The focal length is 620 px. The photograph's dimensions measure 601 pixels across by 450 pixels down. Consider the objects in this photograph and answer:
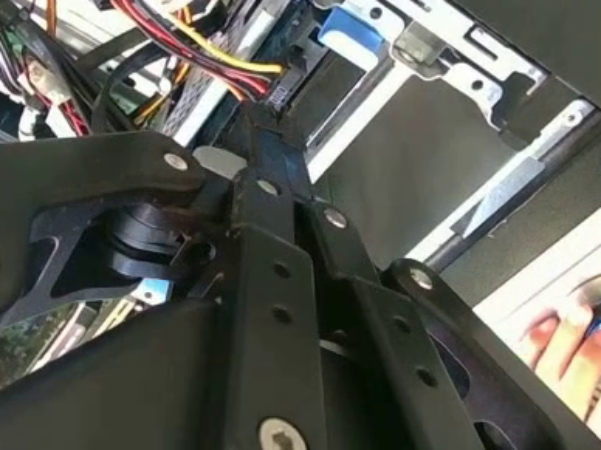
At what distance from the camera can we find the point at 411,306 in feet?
0.34

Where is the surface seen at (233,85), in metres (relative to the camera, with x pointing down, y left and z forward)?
(-0.040, 0.019, 0.173)

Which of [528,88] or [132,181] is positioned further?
[528,88]

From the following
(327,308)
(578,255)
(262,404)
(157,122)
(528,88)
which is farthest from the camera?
(578,255)

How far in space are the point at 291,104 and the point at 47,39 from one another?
0.461 feet

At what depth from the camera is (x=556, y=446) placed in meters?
0.10

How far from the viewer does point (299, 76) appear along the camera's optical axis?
0.17 metres

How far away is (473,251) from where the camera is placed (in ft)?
0.62

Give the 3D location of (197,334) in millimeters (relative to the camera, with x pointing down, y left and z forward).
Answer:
(14, 14, 80)

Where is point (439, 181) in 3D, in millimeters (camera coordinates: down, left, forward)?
(-17, -52, 241)

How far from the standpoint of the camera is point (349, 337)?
3.90 inches

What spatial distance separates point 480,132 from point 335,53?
7.9cm

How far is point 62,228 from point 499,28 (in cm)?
11.2

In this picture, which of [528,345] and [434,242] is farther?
[528,345]

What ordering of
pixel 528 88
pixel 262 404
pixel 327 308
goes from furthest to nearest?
1. pixel 528 88
2. pixel 327 308
3. pixel 262 404

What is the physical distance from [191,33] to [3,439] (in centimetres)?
13.9

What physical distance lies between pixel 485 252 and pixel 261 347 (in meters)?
0.13

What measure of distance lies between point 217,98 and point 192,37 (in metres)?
0.02

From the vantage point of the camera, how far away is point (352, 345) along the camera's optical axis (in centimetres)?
9.8

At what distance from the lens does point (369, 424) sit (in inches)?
3.30

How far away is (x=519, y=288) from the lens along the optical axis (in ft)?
1.46

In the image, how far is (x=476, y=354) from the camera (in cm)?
11.0

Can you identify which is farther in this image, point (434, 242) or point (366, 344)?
point (434, 242)
